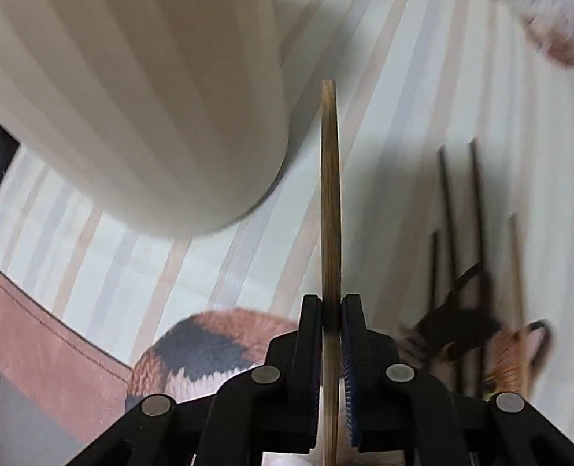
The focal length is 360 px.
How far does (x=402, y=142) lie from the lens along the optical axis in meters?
0.249

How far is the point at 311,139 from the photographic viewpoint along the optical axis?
0.255 m

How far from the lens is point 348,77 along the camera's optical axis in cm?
26.8

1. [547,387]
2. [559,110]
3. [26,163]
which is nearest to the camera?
[547,387]

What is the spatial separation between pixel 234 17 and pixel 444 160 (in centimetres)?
19.4

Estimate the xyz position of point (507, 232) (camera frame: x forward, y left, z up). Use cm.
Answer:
(22.5, -16.2, -0.1)

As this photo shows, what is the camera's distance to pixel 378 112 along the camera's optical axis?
25.7 cm

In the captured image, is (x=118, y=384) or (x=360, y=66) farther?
(x=360, y=66)

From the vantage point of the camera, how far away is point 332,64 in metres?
0.272

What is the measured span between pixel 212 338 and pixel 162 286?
2.00 inches

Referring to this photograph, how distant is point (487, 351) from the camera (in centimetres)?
20.5

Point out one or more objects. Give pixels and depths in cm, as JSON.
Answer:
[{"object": "chopstick", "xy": [331, 194], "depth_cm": 13.2}]

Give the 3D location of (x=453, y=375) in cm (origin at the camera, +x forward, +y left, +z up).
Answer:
(20.4, -10.9, -9.8)

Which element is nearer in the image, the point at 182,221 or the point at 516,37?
the point at 182,221

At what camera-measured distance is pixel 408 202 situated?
23.8 centimetres

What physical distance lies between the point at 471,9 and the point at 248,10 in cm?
30.9

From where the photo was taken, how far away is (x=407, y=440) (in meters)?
0.063

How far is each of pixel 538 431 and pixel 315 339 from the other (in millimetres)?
63
